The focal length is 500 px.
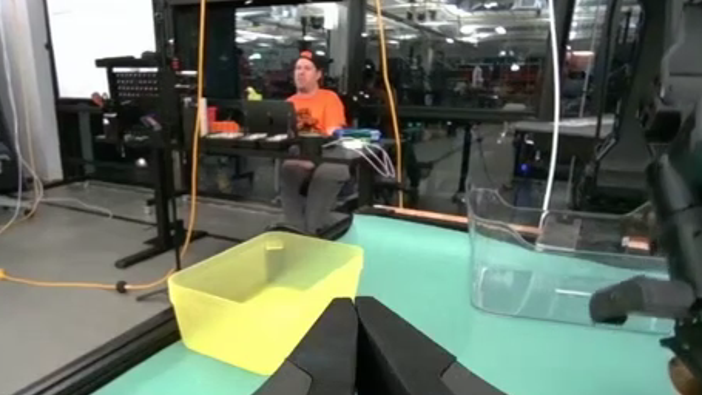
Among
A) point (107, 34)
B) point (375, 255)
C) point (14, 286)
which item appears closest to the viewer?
point (375, 255)

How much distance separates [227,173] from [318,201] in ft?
4.052

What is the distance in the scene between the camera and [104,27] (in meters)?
3.521

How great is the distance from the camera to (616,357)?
1.526ft

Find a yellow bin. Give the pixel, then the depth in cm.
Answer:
[266, 295], 55.9 cm

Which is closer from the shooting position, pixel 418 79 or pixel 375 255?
pixel 375 255

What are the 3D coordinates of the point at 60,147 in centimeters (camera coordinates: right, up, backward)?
(-261.0, 45.4, -427.8)

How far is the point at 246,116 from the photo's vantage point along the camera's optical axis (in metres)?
2.578

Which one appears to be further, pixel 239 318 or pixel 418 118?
pixel 418 118

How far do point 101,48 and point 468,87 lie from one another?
2.654 meters

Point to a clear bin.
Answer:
(562,263)

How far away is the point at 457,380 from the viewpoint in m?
0.068

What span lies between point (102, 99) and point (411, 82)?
2114 mm

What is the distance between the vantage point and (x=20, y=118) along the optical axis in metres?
3.850

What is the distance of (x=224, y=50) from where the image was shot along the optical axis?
3660mm

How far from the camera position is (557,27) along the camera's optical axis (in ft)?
3.909

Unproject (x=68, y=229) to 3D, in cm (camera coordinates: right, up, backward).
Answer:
(-198.1, -21.9, -330.7)

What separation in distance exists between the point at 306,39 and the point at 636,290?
3.508 m

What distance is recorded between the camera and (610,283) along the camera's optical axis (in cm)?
50.1
